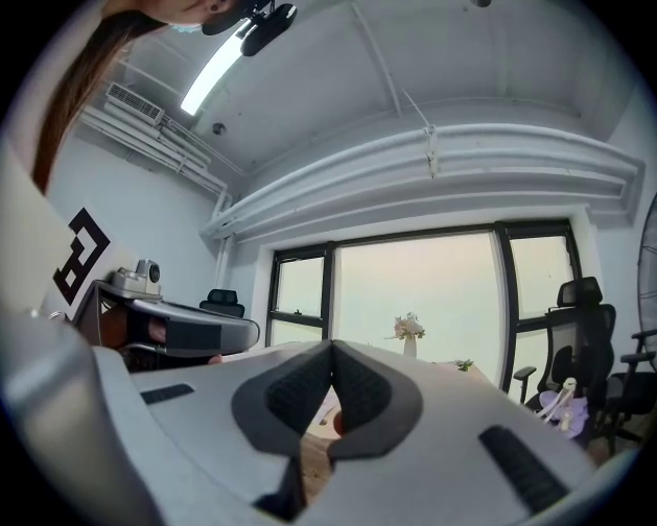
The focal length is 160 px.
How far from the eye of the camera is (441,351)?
1.063 m

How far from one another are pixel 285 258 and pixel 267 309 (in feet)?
2.470

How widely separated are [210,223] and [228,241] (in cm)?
40.7

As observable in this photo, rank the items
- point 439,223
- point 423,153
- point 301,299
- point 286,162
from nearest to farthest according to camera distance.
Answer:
1. point 423,153
2. point 439,223
3. point 301,299
4. point 286,162

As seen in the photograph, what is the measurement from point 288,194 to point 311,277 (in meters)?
0.977

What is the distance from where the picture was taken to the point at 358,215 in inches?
54.85

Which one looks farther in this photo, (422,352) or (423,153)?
(422,352)

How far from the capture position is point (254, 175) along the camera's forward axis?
255.7 cm

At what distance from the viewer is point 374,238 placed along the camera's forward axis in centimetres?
156.7

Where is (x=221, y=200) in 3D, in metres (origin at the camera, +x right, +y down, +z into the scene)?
(-1.691, -0.984, 2.155)

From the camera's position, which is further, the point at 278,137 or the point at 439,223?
the point at 278,137

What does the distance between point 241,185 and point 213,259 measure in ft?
4.766

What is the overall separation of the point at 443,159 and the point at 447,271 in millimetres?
919

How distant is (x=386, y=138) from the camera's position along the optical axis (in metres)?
0.778

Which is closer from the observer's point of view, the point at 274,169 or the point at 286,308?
the point at 286,308

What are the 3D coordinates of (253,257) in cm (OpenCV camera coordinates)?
(-104.8, -8.0, 208.9)

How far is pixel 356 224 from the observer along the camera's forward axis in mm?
1382

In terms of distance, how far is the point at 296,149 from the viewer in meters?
2.045

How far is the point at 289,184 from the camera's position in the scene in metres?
1.173

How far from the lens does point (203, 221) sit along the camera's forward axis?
2202mm

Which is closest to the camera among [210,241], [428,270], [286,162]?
[428,270]

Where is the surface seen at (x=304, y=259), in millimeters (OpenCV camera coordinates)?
(-308, -47, 2009)

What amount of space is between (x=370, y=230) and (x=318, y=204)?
564 mm
